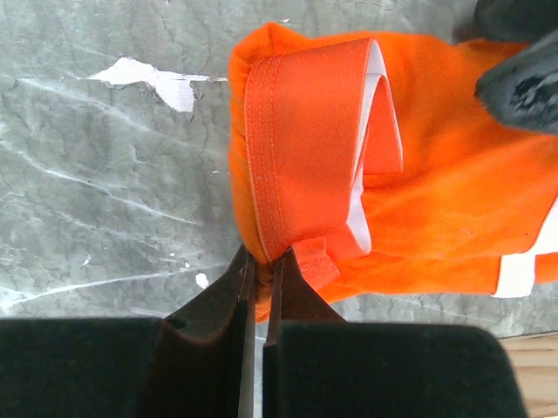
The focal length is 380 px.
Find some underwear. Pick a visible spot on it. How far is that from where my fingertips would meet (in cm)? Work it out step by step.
Where the fingertips would meet: pixel (267, 254), depth ≈ 14.9 cm
Underwear: pixel (420, 199), depth ≈ 14.5 cm
Ahead = object depth − fingertip depth = 14.5 − 14.9 = -0.4 cm
Right of the fingertips ≈ 5.9 cm
Down from the fingertips ≈ -2.2 cm
Total distance = √(ahead² + right² + down²) = √((-0.4)² + 5.9² + (-2.2)²) = 6.3 cm
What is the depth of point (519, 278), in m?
0.167
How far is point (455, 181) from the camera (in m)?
0.142
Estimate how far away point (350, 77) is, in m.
0.094
